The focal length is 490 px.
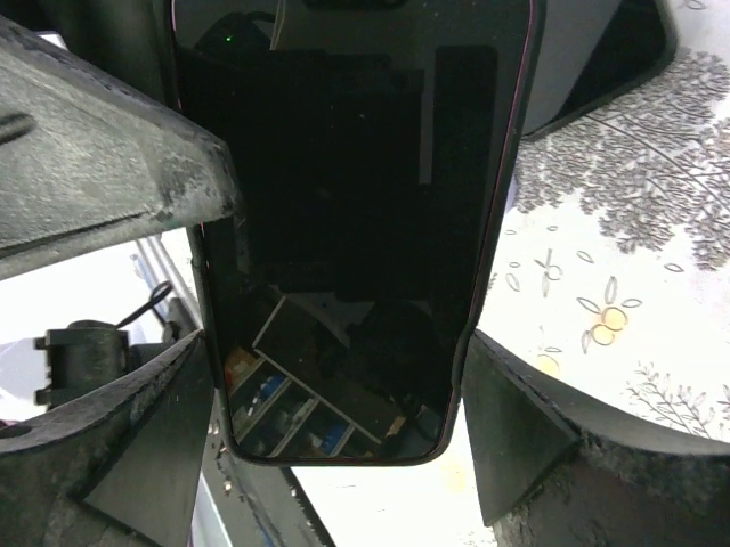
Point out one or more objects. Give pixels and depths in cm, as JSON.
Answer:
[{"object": "phone", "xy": [355, 171], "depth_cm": 10.9}]

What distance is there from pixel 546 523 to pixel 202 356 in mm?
87

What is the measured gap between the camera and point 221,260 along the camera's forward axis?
0.387 feet

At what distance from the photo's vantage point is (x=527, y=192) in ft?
0.754

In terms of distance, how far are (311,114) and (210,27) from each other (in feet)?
0.082

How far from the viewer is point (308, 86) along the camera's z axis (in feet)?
0.325

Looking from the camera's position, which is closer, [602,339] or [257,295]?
[257,295]

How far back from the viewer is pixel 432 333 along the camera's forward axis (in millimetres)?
133

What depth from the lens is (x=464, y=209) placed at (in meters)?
0.117

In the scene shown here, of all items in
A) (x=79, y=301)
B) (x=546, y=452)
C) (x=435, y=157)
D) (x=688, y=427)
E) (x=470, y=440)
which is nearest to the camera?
(x=546, y=452)

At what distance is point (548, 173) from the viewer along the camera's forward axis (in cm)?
22.2

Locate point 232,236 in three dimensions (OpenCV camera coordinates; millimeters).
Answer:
(-31, -9, 114)

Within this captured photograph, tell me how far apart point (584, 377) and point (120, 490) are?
18.2 centimetres

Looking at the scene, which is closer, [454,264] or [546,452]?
[546,452]

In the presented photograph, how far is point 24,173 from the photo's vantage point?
0.273 feet

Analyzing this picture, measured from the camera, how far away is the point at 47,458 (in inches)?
2.37

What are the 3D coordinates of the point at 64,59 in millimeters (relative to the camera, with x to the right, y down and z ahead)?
(-48, -34, 76)

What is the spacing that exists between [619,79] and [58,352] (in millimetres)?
452
